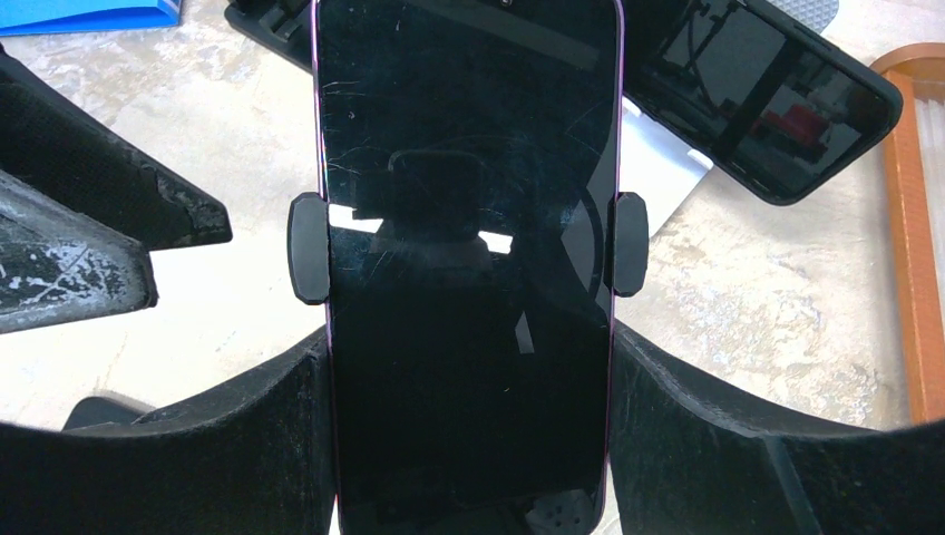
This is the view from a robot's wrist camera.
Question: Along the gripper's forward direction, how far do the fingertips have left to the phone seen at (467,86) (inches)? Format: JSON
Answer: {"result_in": 0.7}

